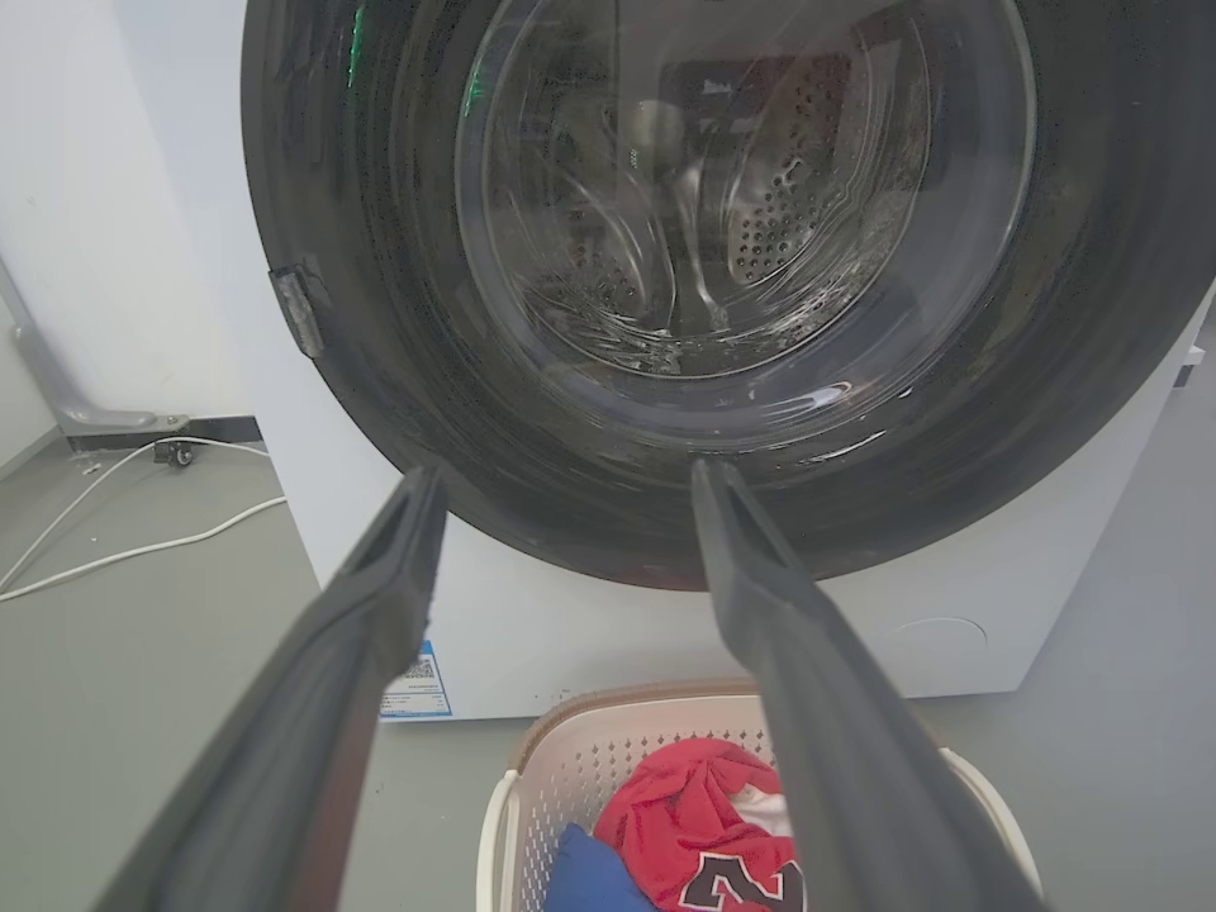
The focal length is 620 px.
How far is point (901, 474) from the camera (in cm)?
37.7
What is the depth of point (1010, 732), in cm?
56.3
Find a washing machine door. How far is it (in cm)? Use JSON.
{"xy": [1122, 255], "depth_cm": 30.6}
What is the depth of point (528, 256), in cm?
37.5
